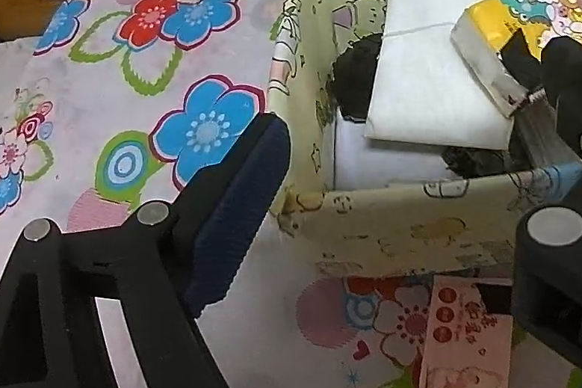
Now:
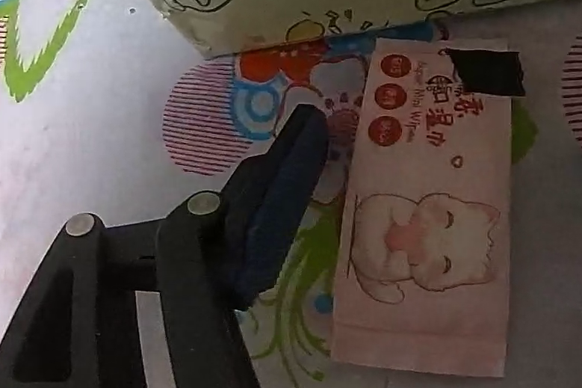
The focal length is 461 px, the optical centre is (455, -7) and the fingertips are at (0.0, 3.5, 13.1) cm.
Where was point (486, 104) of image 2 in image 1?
[499, 320]
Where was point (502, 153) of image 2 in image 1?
[506, 347]
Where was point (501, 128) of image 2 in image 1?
[506, 334]
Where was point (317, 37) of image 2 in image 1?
[398, 273]
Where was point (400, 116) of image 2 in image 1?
[451, 326]
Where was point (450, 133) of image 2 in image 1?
[478, 336]
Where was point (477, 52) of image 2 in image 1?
[494, 285]
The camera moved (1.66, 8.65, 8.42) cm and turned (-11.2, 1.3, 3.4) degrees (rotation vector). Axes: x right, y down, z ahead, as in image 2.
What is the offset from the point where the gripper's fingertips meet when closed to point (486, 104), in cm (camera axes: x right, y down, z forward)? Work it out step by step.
In image 1: (499, 320)
Lens distortion: too large to triangulate
Depth by eye ≈ 12.0 cm
Right of the camera = (x - centre x) × depth / focal length = (486 - 455) × 12.0 / 461 = 0.8 cm
Down from the camera = (y - centre y) × depth / focal length = (104 - (-7)) × 12.0 / 461 = 2.9 cm
Offset = (right, down, depth) - fingertips = (0.8, 2.9, 12.0) - (0.0, 3.5, 13.1) = (0.8, -0.6, -1.1) cm
Between the fingers? yes
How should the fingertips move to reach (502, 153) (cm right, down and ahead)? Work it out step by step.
In image 1: (506, 347)
Lens distortion: too large to triangulate
Depth by eye ≈ 11.1 cm
Right of the camera ≈ 1.2 cm
Down from the camera ≈ 4.0 cm
Offset = (right, down, depth) - fingertips = (1.2, 4.0, 11.1) - (0.0, 3.5, 13.1) = (1.2, 0.5, -2.0) cm
Between the fingers? yes
